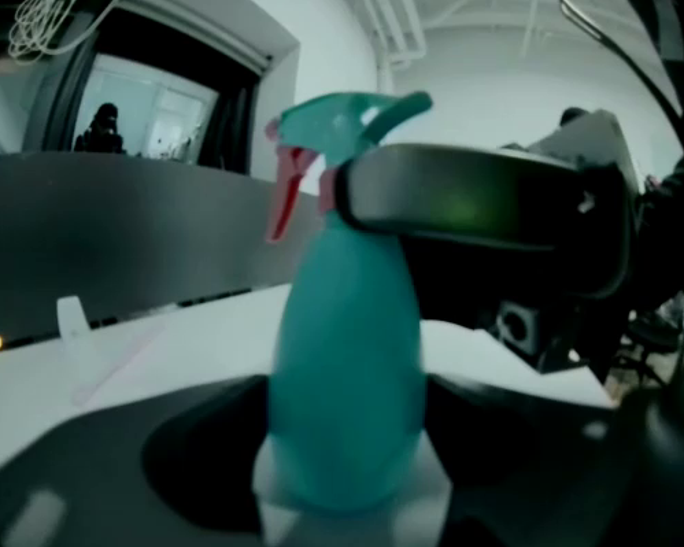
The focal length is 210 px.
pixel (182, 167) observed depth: 27 cm.
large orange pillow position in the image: No large orange pillow in this image.
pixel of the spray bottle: (346, 377)
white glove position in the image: No white glove visible.
